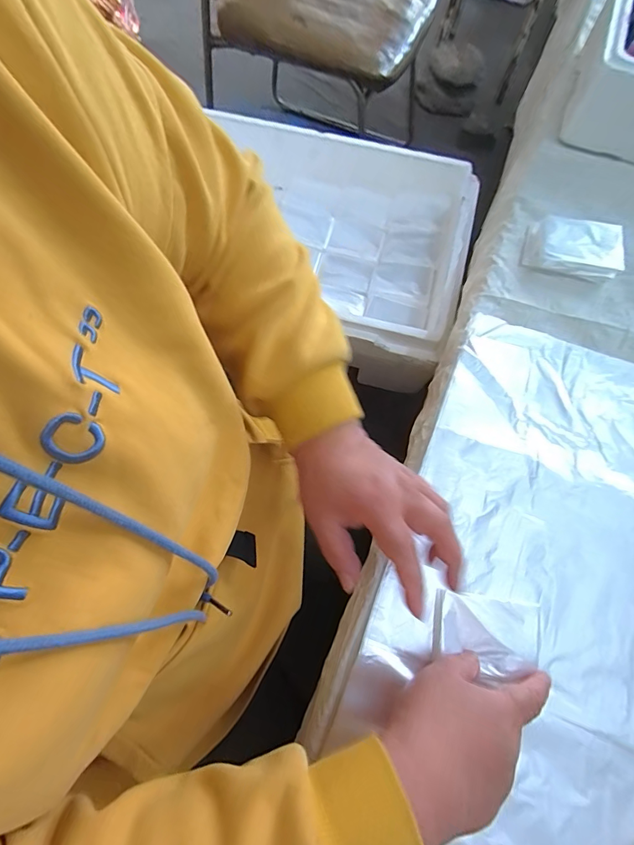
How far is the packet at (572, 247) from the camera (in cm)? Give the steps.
Opposite edges: (524, 242), (624, 256)
Physical span ≈ 11.3 cm
Span in the image = √((624 − 524)² + (256 − 242)²) = 101 px
Focal length ≈ 400 px
Distance = focal length × physical span / span in the image = 400 × 11.3 / 101 = 44.8 cm
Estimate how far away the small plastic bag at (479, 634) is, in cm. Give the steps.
Opposite edges: (431, 638), (539, 638)
Physical span ≈ 8.9 cm
Span in the image = 539 − 431 = 108 px
Distance = focal length × physical span / span in the image = 400 × 8.9 / 108 = 33.0 cm
